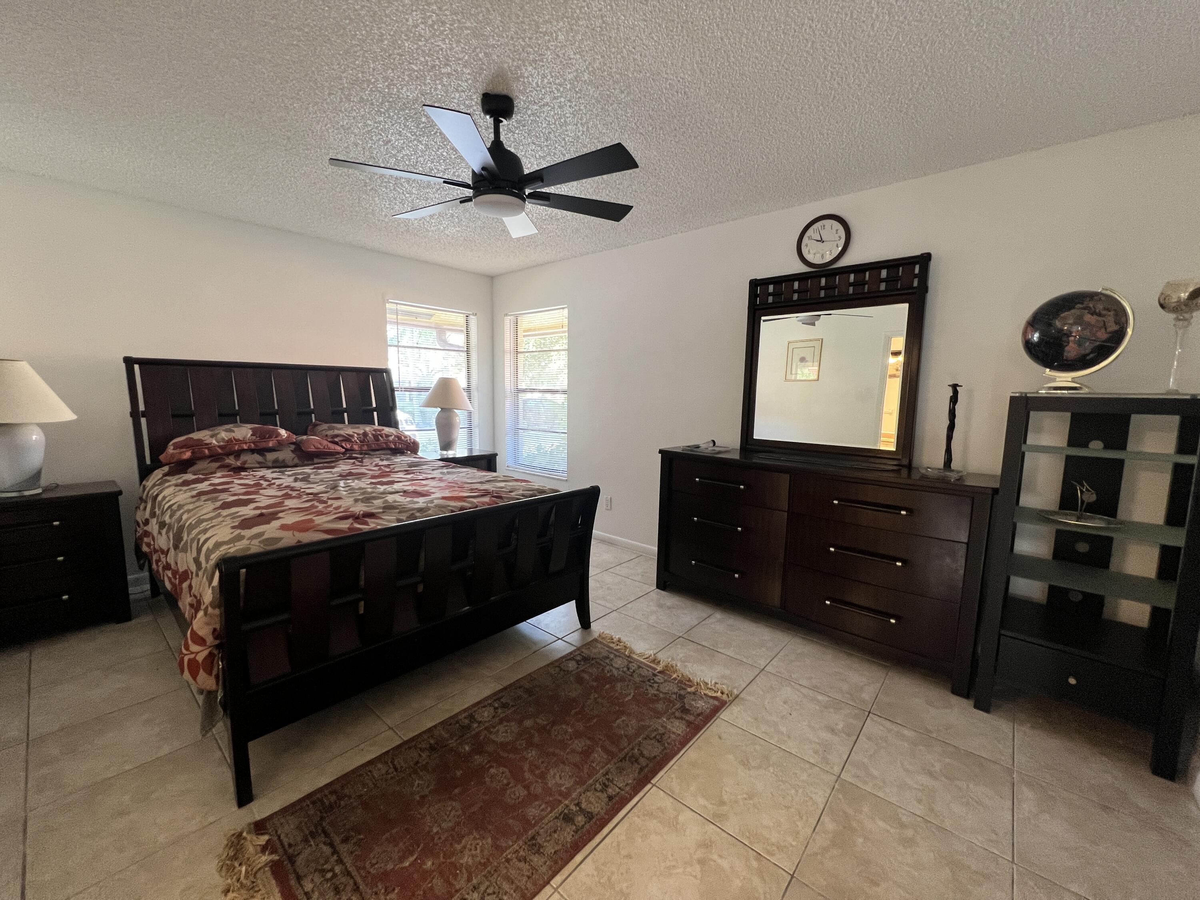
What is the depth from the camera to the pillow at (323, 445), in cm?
337.1
